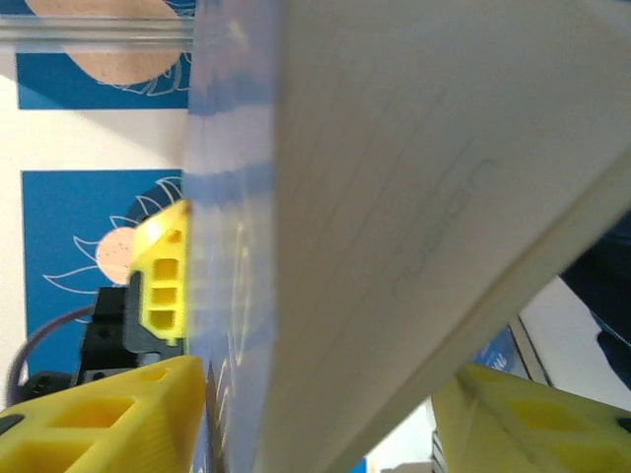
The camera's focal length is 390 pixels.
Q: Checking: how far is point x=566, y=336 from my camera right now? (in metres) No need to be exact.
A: 0.35
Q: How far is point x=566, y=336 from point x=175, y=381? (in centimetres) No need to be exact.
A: 38
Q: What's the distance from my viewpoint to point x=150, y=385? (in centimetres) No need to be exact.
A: 7
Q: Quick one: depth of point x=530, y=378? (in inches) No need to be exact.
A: 15
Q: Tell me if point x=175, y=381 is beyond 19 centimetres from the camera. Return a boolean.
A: false
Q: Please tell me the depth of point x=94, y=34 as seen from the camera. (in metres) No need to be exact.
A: 0.66
